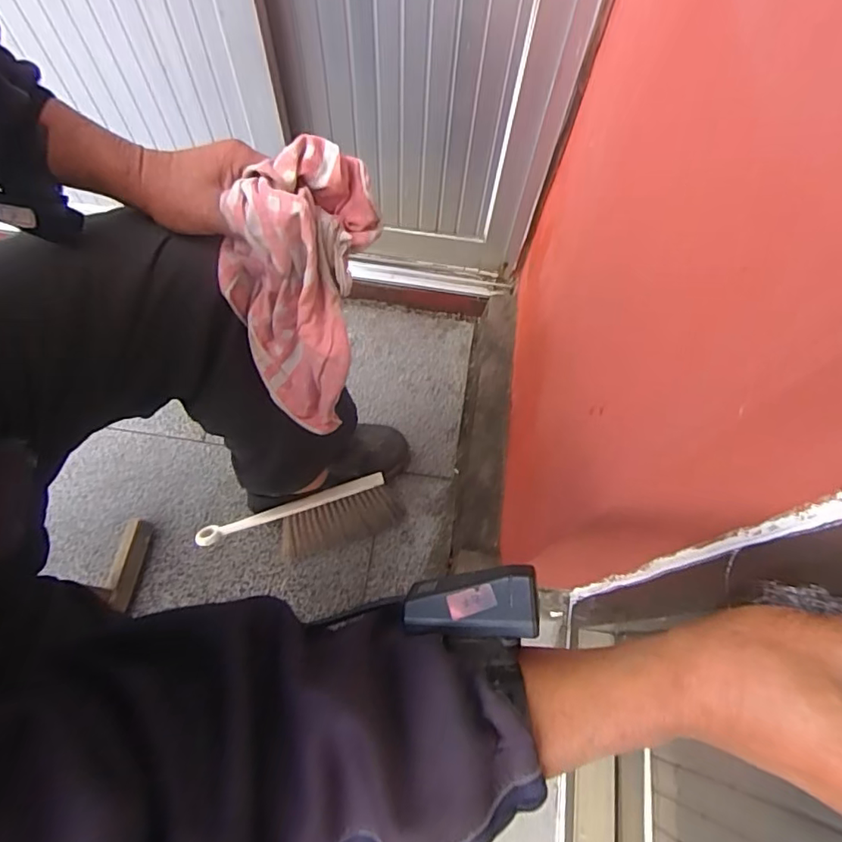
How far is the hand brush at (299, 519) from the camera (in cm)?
79.4
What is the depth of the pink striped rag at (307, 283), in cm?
45.7
